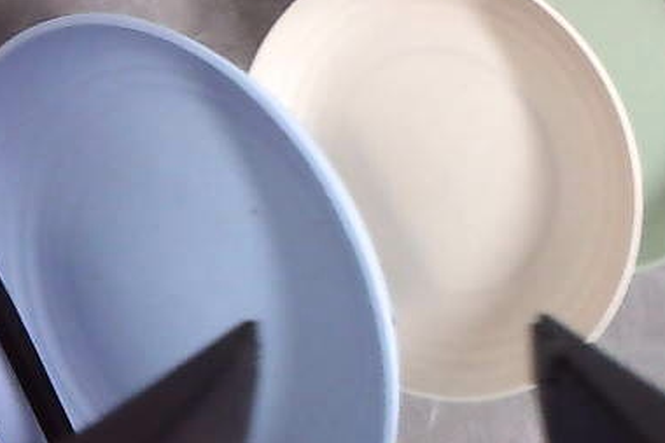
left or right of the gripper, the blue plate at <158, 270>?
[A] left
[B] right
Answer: [A]
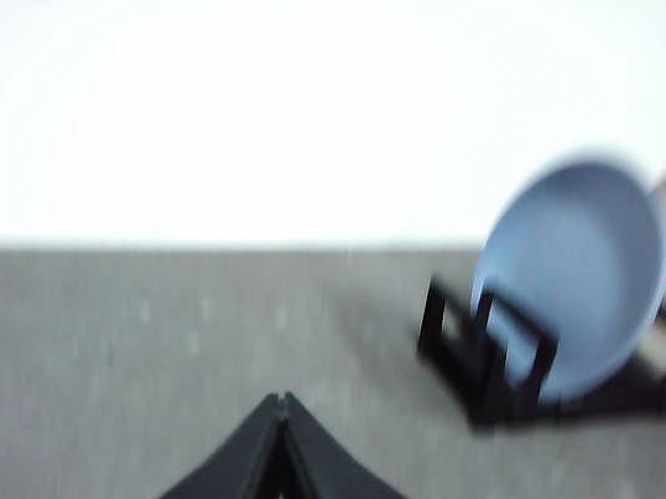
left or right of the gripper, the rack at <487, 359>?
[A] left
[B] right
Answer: [B]
